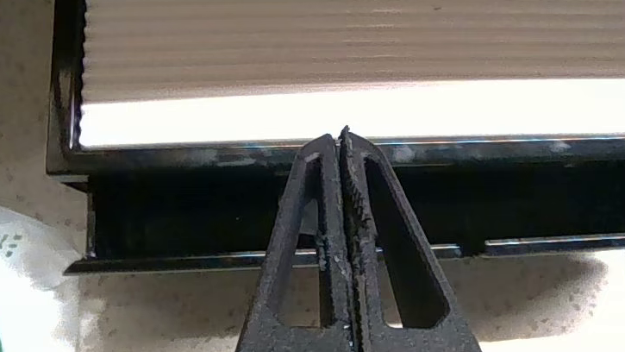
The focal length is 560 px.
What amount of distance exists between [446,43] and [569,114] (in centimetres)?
4.6

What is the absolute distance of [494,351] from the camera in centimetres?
23.2

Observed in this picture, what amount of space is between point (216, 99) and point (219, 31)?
2.3 cm

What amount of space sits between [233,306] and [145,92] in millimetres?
97

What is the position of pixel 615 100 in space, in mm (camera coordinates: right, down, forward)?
(99, -25, 187)

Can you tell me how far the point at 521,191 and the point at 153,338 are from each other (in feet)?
0.527

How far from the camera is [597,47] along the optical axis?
0.627 feet

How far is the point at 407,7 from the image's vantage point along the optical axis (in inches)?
7.38

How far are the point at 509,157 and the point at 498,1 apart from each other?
55 mm

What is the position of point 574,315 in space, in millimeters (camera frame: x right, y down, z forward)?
(110, 59, 239)

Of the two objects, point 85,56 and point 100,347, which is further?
point 100,347

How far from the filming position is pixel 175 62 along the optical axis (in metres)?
0.176

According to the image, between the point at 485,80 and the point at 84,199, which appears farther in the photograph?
the point at 84,199

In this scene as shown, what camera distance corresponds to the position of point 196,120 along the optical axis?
172 millimetres

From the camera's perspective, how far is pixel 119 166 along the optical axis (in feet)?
0.547

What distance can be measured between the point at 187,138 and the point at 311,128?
38 millimetres

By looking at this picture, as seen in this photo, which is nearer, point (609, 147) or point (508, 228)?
point (609, 147)

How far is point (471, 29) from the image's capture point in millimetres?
188

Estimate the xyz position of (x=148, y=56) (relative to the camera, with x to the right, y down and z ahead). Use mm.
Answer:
(-53, -38, 176)

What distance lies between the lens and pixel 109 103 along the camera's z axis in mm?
172

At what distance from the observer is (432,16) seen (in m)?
0.187
